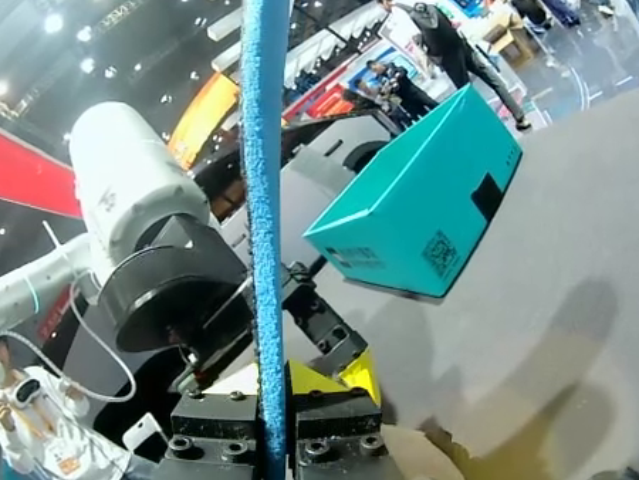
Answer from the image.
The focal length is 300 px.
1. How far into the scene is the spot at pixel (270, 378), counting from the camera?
7.2 centimetres
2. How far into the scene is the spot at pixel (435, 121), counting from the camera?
50.8 centimetres
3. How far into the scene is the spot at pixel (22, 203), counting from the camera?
334.1 centimetres
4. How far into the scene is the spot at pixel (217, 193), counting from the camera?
264.5 centimetres
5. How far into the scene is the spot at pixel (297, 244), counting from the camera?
271.4 centimetres
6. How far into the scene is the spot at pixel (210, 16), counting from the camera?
453.2 centimetres
